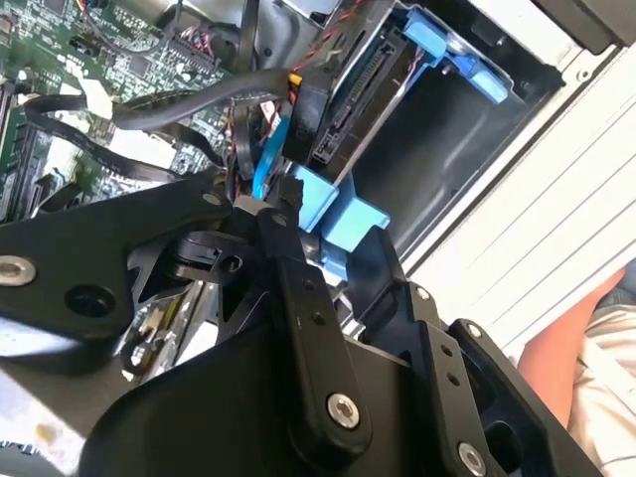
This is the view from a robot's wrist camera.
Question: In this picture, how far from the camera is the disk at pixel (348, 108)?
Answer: 16.4 cm

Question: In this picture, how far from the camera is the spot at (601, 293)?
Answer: 59.8 cm

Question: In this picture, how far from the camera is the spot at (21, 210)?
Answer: 31.9 cm

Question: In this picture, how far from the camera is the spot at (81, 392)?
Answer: 6.1 cm

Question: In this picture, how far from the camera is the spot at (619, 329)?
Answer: 61.7 cm

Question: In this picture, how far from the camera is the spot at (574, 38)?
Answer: 13.3 cm

